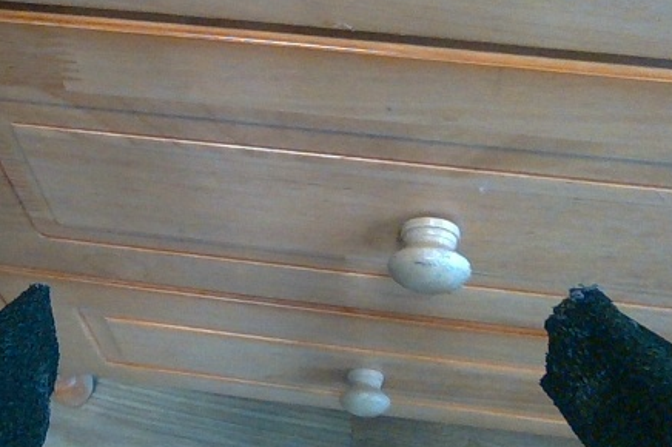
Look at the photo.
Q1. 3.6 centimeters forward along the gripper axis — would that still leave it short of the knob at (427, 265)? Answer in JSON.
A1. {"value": true}

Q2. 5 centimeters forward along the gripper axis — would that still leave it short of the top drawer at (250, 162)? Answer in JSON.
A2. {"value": true}

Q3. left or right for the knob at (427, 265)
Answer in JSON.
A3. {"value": "right"}

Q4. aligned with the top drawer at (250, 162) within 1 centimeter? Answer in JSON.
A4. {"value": false}

